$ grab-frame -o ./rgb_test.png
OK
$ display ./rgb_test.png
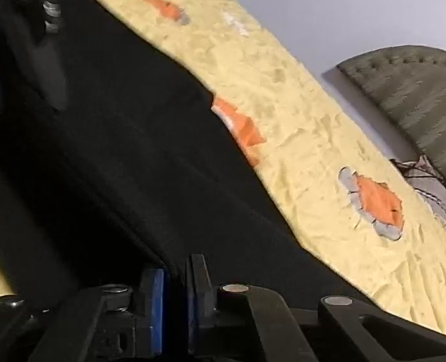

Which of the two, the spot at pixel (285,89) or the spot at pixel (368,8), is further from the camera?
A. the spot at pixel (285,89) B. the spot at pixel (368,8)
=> B
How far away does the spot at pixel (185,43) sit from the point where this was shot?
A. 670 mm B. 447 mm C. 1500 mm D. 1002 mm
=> B
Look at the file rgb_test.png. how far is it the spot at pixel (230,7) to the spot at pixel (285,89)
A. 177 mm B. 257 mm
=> B
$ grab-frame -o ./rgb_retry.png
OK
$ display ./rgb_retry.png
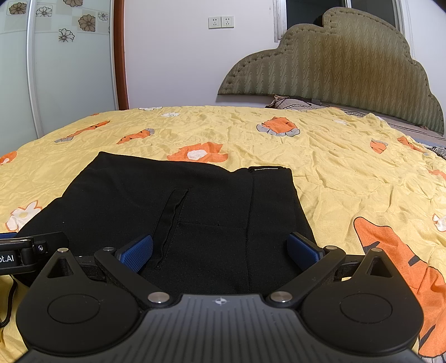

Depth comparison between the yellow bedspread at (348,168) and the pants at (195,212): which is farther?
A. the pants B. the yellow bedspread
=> B
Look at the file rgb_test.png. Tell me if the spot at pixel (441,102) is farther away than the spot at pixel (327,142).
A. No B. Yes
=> B
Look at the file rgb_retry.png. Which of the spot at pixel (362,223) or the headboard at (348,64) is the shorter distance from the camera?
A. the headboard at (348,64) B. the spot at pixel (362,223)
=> B
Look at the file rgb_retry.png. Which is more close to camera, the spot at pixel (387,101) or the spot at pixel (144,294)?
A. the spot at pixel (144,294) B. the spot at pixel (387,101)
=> A
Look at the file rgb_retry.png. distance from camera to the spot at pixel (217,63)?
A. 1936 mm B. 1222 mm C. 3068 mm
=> B
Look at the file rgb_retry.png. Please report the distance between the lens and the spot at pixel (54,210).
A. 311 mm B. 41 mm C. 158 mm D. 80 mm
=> C
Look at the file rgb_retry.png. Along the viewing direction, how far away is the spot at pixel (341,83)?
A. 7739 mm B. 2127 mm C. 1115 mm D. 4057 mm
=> C
